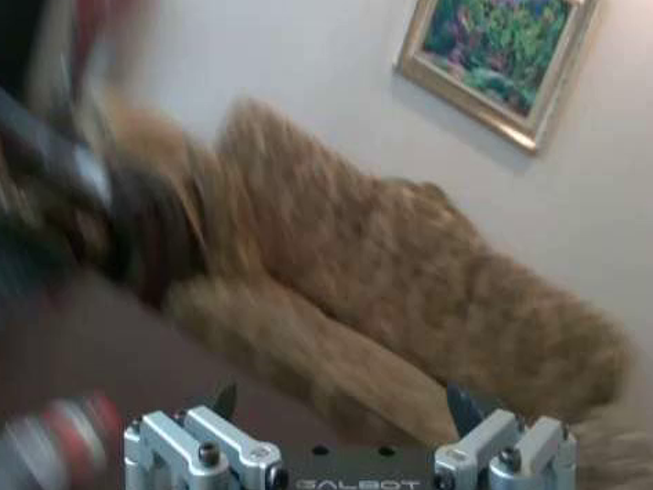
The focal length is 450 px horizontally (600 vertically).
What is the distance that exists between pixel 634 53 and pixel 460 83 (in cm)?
82.4

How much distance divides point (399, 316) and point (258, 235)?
673 millimetres

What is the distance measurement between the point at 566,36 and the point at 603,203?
64.0 cm

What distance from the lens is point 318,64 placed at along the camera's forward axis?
2.245 meters

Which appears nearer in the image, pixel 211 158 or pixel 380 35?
pixel 211 158

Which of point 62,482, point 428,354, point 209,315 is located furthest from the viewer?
point 428,354

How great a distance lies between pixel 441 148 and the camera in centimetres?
224.4

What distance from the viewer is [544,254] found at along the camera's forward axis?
2.249 metres

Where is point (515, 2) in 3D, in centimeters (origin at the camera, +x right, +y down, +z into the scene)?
(90.7, -87.5, 214.0)

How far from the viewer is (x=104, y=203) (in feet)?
4.762

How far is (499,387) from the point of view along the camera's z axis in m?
1.936

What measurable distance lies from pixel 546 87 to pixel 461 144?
0.439m

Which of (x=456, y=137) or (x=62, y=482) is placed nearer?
(x=62, y=482)

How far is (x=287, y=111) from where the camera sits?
2.274 metres

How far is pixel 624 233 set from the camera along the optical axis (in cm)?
221.6

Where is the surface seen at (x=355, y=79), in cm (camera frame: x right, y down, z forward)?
(14.6, -62.5, 224.1)

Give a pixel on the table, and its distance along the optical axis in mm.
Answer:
(151,387), 776 mm

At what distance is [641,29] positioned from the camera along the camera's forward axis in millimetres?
2130
